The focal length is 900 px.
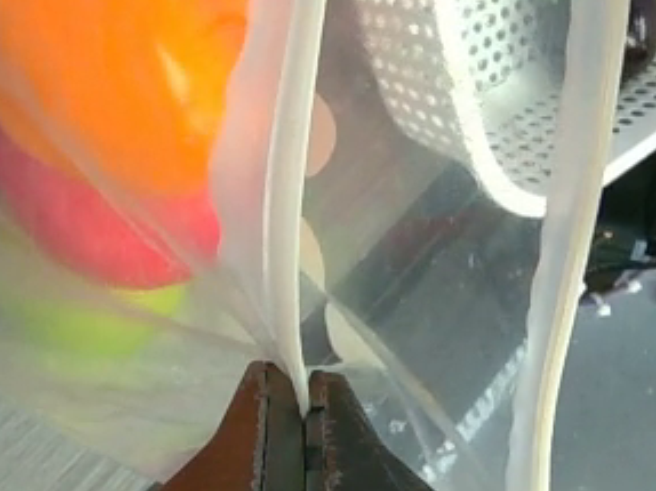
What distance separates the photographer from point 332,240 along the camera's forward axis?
18.04 inches

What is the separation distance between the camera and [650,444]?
0.744 metres

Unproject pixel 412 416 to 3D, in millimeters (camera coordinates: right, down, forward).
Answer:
(51, 103, 540)

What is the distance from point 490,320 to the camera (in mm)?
554

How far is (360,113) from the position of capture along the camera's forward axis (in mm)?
440

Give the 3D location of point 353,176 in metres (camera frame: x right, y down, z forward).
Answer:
(0.012, -0.034, 0.452)

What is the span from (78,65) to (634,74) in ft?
1.388

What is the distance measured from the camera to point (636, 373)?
0.700m

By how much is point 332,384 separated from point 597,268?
480mm

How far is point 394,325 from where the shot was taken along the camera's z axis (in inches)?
19.88

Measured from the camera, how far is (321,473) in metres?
0.095

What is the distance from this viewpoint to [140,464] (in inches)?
15.94

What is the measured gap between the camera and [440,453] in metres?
0.565

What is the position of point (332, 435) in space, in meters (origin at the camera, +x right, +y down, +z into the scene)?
(0.001, 0.022, 0.106)
